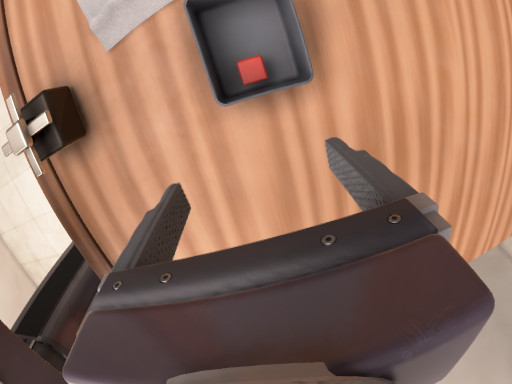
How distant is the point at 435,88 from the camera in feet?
0.934

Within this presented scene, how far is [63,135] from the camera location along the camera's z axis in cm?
23.9

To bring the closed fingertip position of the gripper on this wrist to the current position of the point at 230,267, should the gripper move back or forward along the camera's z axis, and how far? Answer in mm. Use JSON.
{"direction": "back", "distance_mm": 116}

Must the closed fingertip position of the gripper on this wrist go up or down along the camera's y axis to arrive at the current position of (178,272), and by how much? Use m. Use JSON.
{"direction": "down", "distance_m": 0.037}

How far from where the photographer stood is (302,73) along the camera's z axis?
25.7cm

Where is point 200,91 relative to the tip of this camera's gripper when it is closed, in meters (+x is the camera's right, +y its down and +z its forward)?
(-0.066, -0.109, 0.098)

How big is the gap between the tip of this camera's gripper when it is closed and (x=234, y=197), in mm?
168

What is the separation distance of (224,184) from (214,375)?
1.013ft

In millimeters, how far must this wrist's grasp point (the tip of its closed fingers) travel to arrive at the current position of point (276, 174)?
154

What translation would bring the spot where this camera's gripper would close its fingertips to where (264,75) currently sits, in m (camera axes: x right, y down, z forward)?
(0.010, -0.111, 0.063)

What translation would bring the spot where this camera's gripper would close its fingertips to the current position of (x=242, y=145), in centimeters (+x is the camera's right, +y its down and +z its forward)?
(-1.6, -4.7, 13.2)

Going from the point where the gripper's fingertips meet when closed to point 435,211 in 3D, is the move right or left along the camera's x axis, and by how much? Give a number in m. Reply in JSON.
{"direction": "right", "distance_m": 0.066}

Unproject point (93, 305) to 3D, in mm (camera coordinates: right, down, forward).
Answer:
(-55, 38, 67)

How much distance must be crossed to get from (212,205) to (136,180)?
0.378 feet

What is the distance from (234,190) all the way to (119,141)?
6.84 inches

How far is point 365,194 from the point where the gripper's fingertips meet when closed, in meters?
0.090

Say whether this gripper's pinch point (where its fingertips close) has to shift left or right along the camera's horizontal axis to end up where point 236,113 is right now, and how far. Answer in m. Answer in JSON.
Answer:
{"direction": "left", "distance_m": 0.023}

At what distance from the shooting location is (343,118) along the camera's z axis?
305 mm

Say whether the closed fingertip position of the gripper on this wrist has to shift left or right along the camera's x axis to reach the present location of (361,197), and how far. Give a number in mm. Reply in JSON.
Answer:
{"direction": "right", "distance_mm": 56}

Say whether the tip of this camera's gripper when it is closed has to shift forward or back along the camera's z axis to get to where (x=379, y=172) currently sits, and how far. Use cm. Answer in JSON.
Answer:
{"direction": "back", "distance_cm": 7.4}
